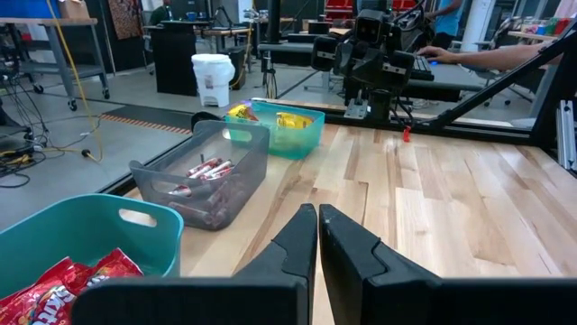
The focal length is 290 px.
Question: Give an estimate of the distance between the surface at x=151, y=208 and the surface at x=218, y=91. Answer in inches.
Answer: 139.6 inches

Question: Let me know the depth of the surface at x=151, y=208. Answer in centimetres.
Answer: 29.1 centimetres

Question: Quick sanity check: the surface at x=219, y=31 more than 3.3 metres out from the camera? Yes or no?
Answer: Yes

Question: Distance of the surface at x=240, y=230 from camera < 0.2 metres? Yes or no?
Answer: No

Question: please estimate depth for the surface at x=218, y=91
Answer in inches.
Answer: 142.5 inches

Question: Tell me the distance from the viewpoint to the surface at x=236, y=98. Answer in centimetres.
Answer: 394.1 centimetres

